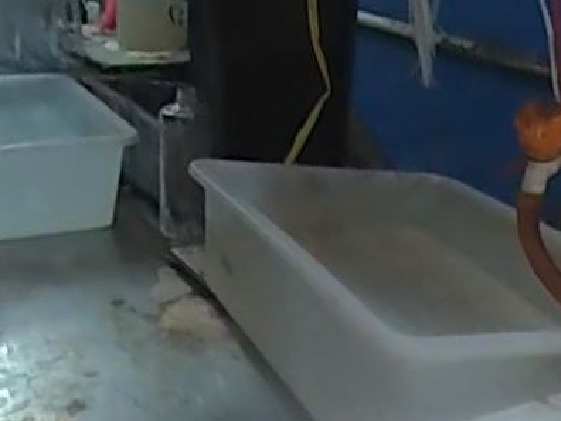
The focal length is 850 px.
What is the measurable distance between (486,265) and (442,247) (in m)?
0.06

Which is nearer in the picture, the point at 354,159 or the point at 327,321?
the point at 327,321

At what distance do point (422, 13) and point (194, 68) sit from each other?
751mm

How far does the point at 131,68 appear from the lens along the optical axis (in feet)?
4.73

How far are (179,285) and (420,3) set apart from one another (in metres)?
0.50

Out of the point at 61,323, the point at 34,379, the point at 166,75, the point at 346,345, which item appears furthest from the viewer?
the point at 166,75

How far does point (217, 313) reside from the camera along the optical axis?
3.374ft

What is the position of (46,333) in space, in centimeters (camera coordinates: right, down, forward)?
(-25.8, 13.6, 93.8)

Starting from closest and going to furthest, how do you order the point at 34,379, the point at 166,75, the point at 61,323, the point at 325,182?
1. the point at 34,379
2. the point at 61,323
3. the point at 325,182
4. the point at 166,75

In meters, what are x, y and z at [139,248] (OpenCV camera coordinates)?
(-0.192, 0.052, 1.157)

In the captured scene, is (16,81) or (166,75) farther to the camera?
(166,75)

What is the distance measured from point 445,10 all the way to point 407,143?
20.2 cm

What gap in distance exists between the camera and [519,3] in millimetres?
1099

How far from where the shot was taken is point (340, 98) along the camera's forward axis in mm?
1125

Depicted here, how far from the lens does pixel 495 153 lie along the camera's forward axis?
1.21m

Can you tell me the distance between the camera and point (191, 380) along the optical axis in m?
0.90

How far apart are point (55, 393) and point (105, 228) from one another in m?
0.40

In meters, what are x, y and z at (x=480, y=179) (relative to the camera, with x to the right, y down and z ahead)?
(0.292, -0.045, 1.236)

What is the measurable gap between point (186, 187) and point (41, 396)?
1.221 ft

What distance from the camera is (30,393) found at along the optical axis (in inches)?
33.05

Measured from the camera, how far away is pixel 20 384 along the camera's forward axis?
0.85 metres

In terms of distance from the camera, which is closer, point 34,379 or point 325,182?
point 34,379

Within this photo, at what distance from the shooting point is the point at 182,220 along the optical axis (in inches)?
44.49
